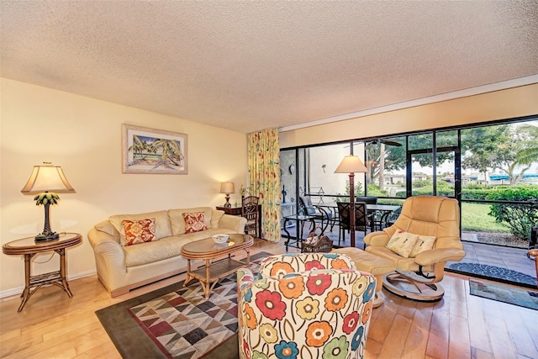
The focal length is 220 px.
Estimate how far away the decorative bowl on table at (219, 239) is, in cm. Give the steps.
Endpoints: (211, 237), (229, 237)
True size ≈ 23.7 cm
Size in the image = 229 - 211 = 18 px
Depth = focal length × true size / size in the image = 220 × 23.7 / 18 = 289.7 cm
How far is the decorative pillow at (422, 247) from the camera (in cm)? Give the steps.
Endpoints: (409, 257), (435, 237)
True size ≈ 38.7 cm
Size in the image = √((435 - 409)² + (257 - 237)²) = 33 px
Depth = focal length × true size / size in the image = 220 × 38.7 / 33 = 258.0 cm
